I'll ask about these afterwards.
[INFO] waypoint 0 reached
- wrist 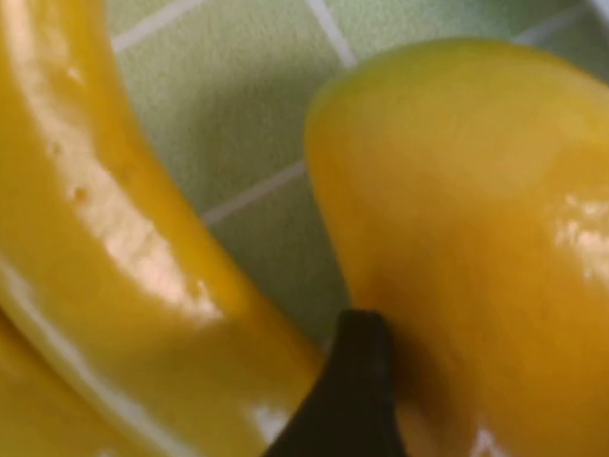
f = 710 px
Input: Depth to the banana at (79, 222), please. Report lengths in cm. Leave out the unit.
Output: 11.0
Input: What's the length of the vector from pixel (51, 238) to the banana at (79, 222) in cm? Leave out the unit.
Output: 0.5
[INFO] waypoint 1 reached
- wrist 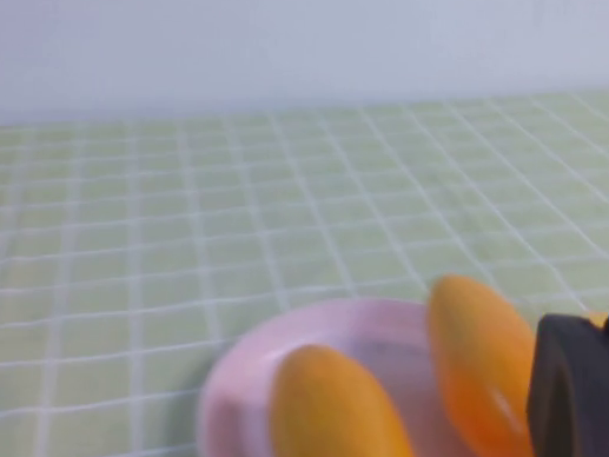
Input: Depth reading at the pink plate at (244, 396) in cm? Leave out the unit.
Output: 38.2
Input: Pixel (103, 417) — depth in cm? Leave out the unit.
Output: 37.8
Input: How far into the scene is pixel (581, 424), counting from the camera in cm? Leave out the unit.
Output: 7.8
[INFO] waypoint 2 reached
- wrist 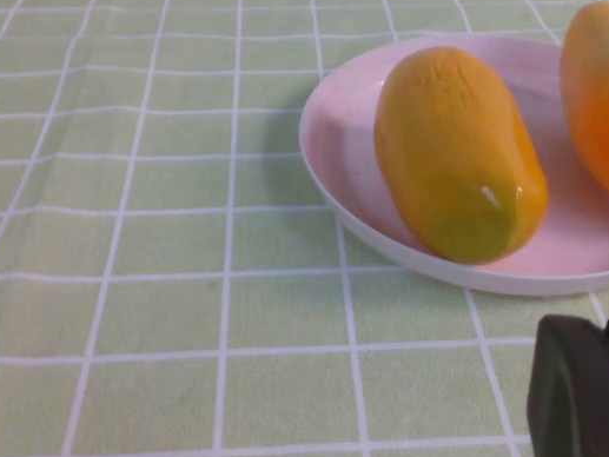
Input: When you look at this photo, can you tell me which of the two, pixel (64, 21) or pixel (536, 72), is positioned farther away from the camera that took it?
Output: pixel (64, 21)
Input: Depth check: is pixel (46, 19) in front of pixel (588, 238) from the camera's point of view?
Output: no
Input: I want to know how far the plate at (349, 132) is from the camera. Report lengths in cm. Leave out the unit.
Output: 35.0
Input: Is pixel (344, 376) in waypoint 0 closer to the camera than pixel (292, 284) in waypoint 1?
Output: yes
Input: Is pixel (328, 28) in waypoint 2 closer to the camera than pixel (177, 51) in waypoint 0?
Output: no
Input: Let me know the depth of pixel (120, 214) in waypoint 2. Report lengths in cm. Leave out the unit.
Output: 31.1
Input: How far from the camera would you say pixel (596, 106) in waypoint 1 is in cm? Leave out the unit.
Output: 72.0
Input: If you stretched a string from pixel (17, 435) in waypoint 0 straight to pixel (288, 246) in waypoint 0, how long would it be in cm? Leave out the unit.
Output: 6.4
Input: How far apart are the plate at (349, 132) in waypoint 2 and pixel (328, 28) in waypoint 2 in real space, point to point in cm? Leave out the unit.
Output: 10.9
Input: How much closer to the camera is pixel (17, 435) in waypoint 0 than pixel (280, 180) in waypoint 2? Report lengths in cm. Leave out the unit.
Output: 20.1
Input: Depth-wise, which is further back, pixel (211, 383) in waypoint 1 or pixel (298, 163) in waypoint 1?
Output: pixel (298, 163) in waypoint 1
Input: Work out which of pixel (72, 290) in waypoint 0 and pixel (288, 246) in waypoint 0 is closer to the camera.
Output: pixel (72, 290) in waypoint 0
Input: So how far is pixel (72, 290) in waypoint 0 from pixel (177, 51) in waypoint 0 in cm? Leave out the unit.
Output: 5.9
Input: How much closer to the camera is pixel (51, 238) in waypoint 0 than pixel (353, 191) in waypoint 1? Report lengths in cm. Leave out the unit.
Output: 46.4
